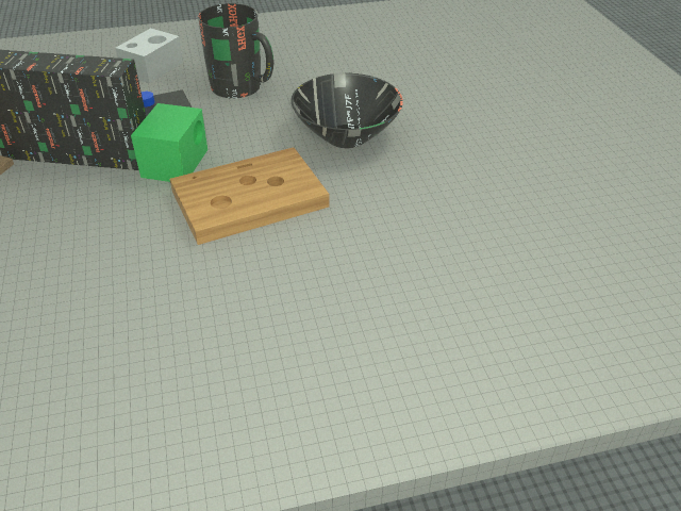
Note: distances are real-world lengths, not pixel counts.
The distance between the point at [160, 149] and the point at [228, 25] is 26.4 cm.
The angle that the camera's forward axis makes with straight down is 48°.
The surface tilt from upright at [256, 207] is 89°.
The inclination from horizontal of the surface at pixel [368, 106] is 49°.
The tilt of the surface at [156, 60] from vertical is 0°.
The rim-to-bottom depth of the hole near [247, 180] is 0.9 cm.
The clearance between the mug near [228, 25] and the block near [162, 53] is 7.1 cm.
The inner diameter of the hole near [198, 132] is 2.8 cm.
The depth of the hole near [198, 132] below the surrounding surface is 0.7 cm.
